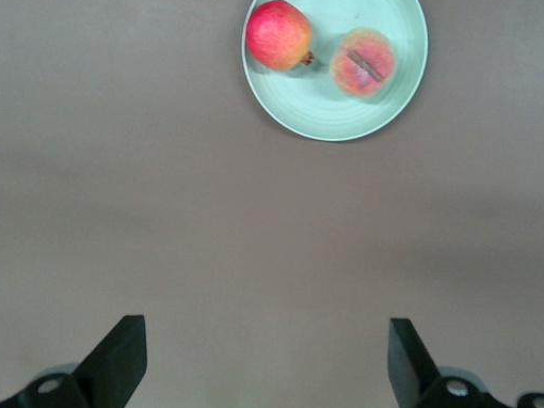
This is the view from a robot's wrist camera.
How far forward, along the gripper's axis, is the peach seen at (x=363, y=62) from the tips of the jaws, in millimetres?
319 millimetres in the pointing direction.

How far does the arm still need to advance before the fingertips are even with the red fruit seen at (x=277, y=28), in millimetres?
Still 316 millimetres.

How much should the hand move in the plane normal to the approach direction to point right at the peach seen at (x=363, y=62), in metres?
Shift 0.087 metres right and 0.152 metres up.

